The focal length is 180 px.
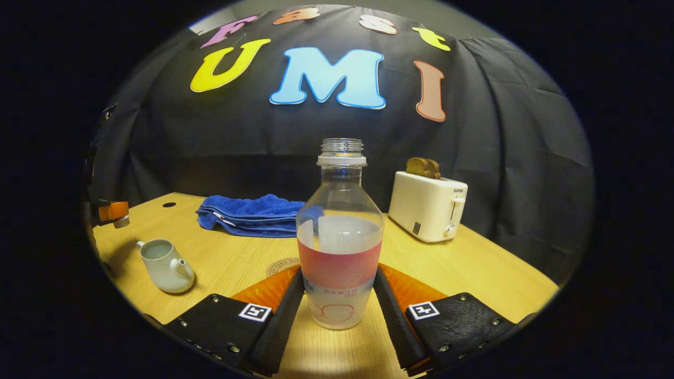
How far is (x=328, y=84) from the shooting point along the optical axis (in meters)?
0.453

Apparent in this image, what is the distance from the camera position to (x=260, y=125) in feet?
1.551

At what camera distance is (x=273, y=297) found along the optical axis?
0.082 metres

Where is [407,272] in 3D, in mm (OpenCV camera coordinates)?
(115, 153, 234)

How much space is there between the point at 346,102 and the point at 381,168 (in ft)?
0.853

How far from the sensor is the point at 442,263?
0.250 metres

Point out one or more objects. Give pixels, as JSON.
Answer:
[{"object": "table", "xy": [475, 275]}, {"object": "lid", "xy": [122, 222]}, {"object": "teapot", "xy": [163, 265]}, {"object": "water bottle", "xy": [339, 247]}]

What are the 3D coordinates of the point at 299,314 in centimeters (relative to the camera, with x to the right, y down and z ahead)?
(-4.3, 15.9, 14.1)

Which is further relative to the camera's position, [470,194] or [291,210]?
[470,194]

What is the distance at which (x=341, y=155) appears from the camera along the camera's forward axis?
95 mm

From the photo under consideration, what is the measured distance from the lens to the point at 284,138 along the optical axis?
48.6cm

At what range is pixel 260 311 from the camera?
0.196 ft

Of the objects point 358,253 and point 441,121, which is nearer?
point 358,253

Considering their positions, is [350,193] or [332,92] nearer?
[350,193]

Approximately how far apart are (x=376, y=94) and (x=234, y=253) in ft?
2.001

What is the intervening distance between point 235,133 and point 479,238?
32.90 inches

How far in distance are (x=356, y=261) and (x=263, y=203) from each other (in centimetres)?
37.3

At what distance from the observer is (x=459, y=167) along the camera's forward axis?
20.60 inches
